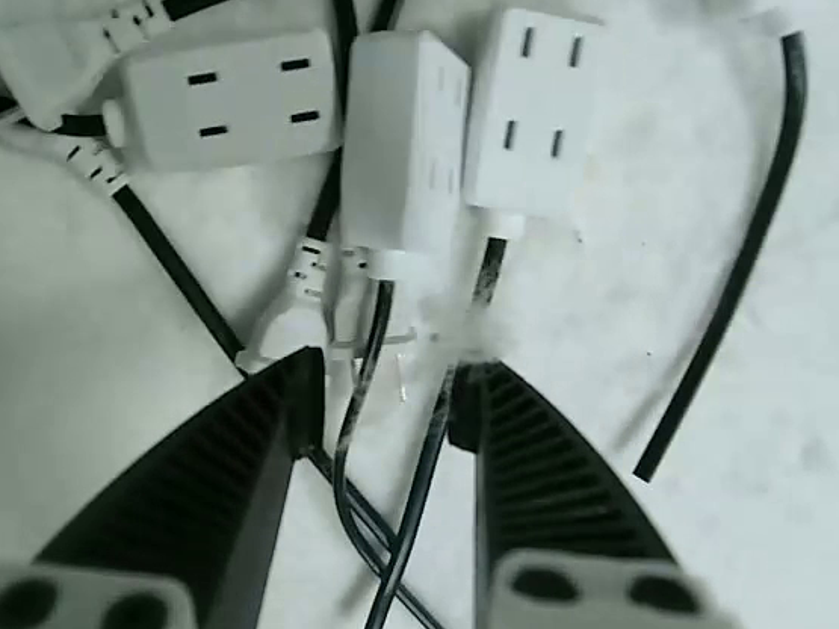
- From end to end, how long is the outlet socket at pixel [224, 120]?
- approximately 4.9cm
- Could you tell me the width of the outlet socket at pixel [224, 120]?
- approximately 2.8cm
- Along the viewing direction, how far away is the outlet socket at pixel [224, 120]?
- approximately 16.1cm
